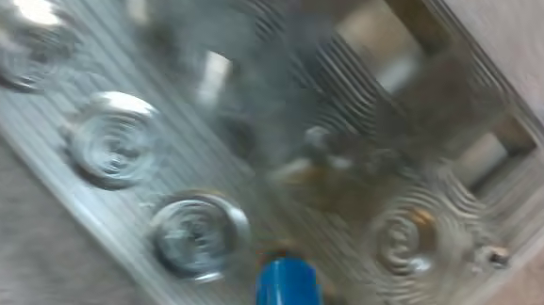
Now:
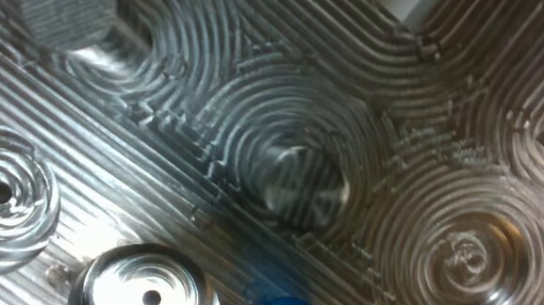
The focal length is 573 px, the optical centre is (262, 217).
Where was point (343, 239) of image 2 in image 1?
[331, 208]
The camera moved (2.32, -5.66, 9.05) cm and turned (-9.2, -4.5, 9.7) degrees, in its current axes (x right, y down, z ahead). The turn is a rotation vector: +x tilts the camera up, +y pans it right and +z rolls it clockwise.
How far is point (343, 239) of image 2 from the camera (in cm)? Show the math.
Same point in image 1: (331, 208)
Lens distortion: small
Corrected for the turn = (331, 208) rotated by (9.2, 4.5, -9.7) degrees = (368, 99)
Shift in y = 99 − 239 = -140 px
Pixels from centre = 99 − 217 = -118 px
Depth = (focal length × move down − pixels from centre × move ahead) / shift = (573 × (-5.66) − (-118) × 9.05) / (-140) = (-3243.18 − (-1067.9)) / (-140) = -2175.28 / (-140) = 15.5 cm
